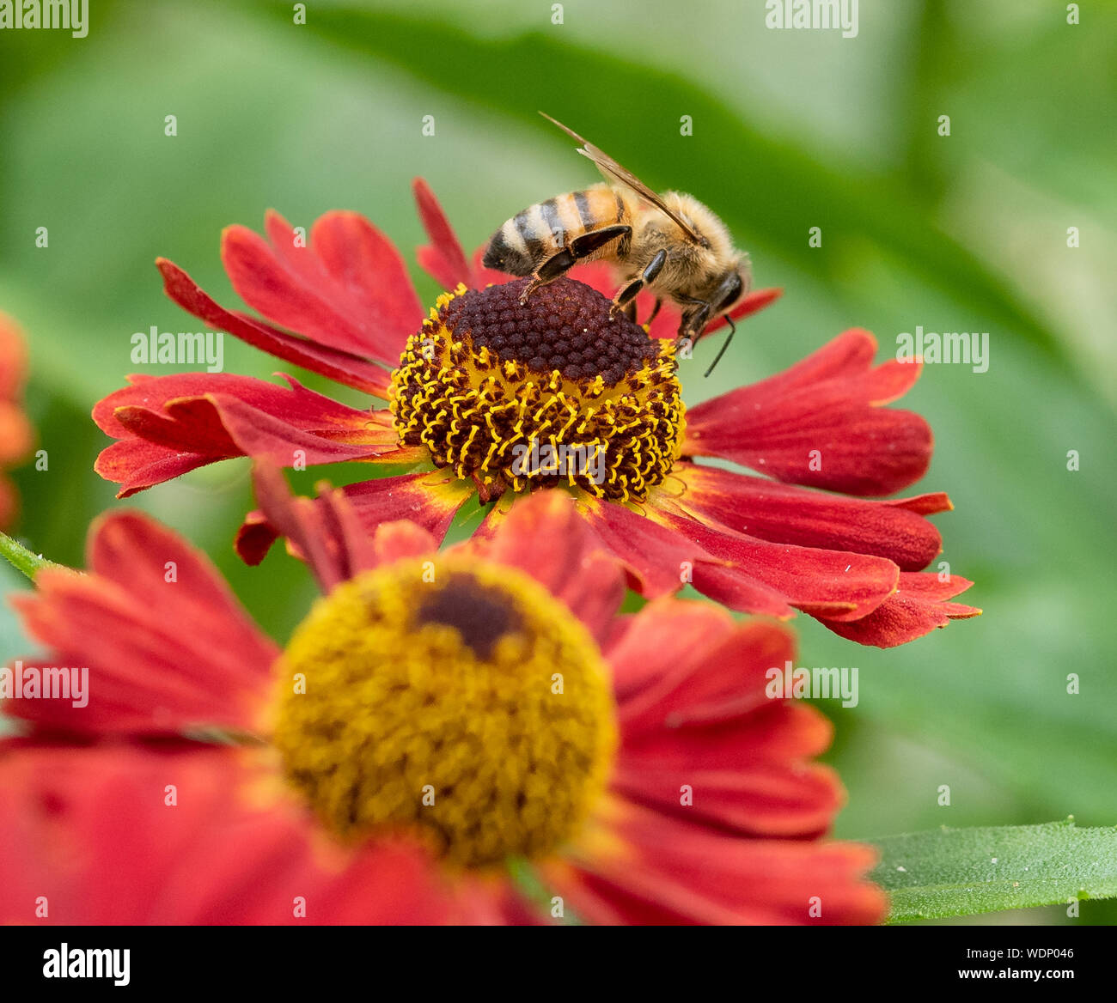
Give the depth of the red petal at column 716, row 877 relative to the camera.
8.9cm
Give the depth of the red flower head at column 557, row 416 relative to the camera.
12.1cm
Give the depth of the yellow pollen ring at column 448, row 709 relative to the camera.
8.8cm
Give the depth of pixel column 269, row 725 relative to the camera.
9.0cm
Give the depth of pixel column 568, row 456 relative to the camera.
12.0cm
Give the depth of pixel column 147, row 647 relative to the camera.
8.8cm
